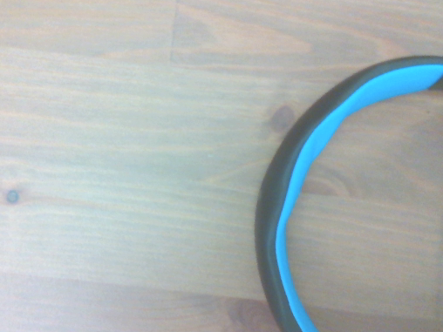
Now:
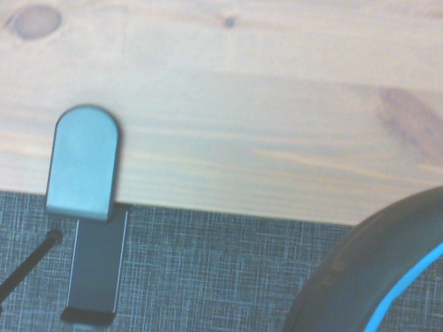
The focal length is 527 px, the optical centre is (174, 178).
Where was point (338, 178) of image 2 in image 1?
out of view
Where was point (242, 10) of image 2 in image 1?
[33, 181]
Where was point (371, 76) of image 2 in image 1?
[215, 283]
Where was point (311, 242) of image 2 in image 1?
out of view
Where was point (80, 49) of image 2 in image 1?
out of view
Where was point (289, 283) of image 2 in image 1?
out of view
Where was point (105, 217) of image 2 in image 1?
out of view
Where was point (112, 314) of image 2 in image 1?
out of view
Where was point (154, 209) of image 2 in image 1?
hidden
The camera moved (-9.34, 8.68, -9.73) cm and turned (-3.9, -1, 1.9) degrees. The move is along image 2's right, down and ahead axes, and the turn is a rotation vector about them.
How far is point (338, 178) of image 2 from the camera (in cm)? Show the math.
Same point in image 1: out of view, so can't triangulate
Estimated depth ≈ 31.3 cm
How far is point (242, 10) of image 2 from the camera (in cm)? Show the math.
Same point in image 1: (33, 181)
Lens distortion: small
Corrected for the turn = (33, 181) rotated by (3.9, 1, -1.9) degrees = (42, 150)
Shift in x = 42 − 242 = -200 px
Pixels from centre = 42 − 174 = -132 px
Depth = (focal length × move right − pixels from centre × move ahead) ÷ shift = (527 × (-9.34) − (-132) × (-9.73)) ÷ (-200) = (-4922.18 − 1284.36) ÷ (-200) = -6206.54 ÷ (-200) = 31.0 cm
